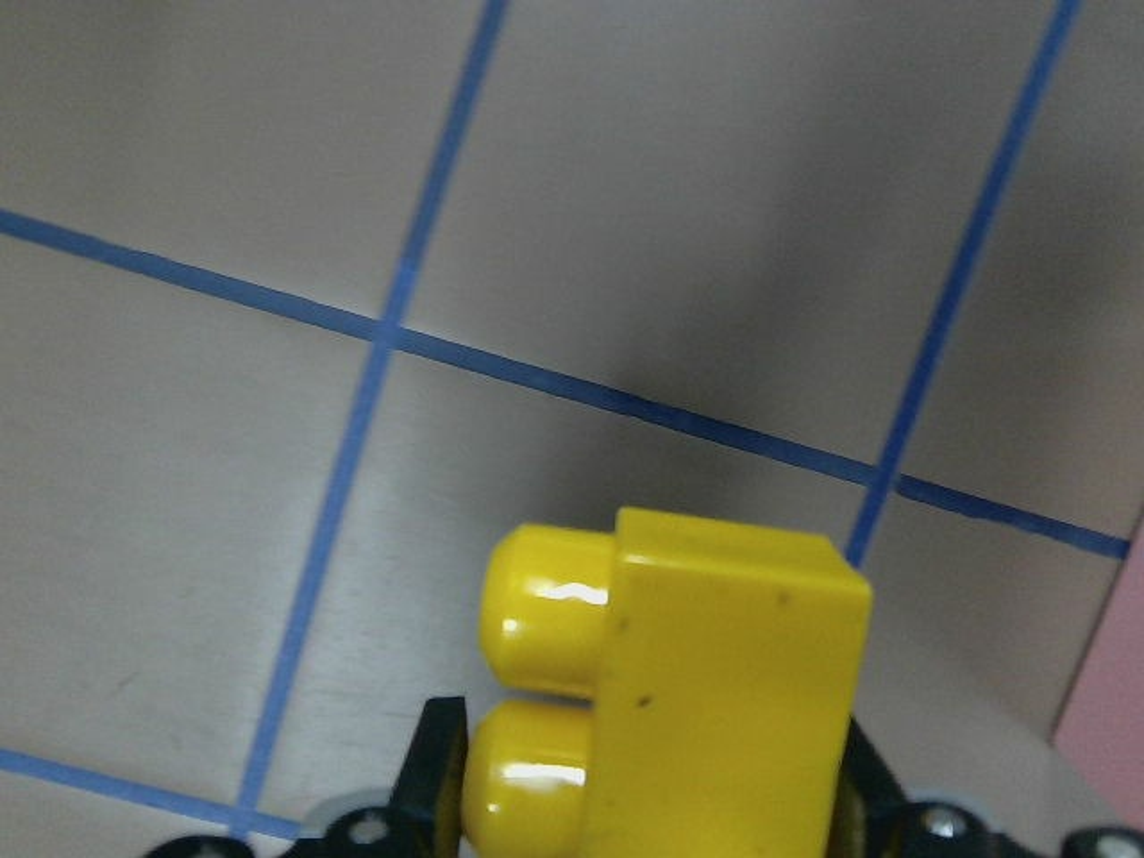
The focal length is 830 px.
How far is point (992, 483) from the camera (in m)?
0.39
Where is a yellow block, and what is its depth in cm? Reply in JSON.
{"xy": [708, 635], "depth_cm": 11.6}
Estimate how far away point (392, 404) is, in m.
0.37
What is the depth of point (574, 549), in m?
0.13
